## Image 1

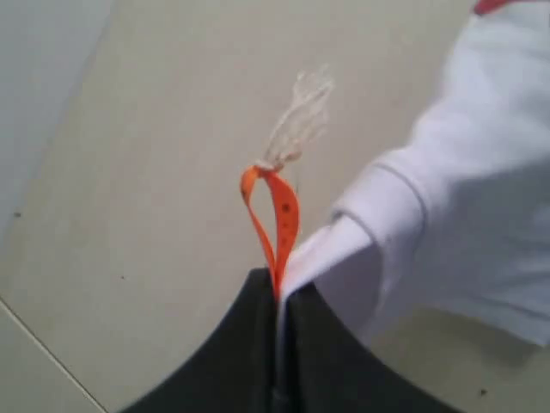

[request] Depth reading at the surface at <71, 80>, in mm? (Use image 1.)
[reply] ~559 millimeters
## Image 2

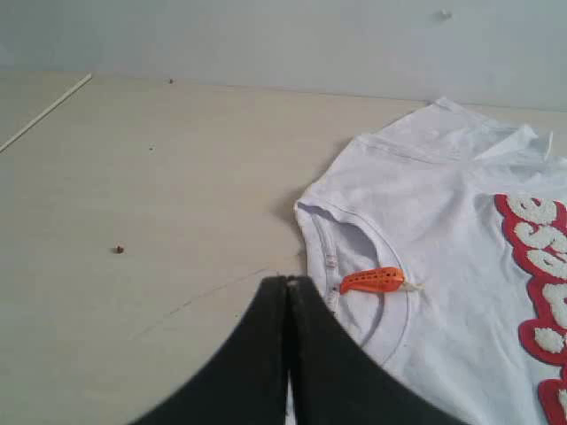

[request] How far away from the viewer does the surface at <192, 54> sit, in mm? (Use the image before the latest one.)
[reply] ~507 millimeters
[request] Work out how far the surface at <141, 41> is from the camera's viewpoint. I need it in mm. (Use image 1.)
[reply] ~541 millimeters
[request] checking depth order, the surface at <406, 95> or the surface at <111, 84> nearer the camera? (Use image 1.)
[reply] The surface at <406, 95>
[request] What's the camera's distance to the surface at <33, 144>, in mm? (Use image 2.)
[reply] ~516 millimeters
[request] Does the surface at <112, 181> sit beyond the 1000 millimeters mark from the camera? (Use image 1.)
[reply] No
